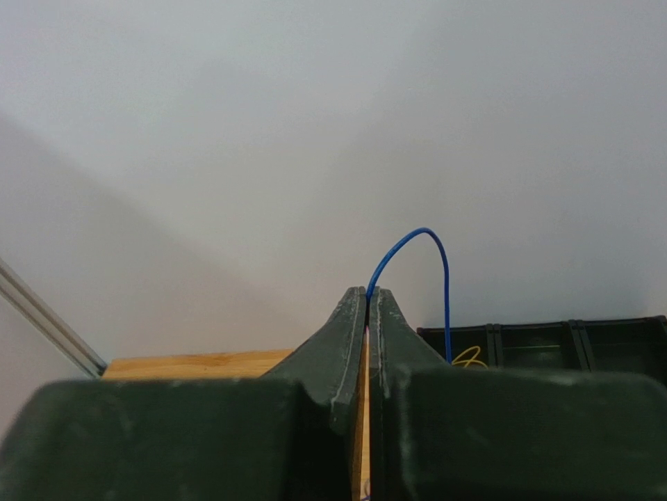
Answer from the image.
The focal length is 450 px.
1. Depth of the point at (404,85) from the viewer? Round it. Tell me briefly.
Roughly 20 inches.
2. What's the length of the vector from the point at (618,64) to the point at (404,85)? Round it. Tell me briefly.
9 inches
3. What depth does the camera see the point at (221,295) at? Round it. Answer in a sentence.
I'd estimate 32 inches.
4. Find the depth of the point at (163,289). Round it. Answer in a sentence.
Its depth is about 32 inches.
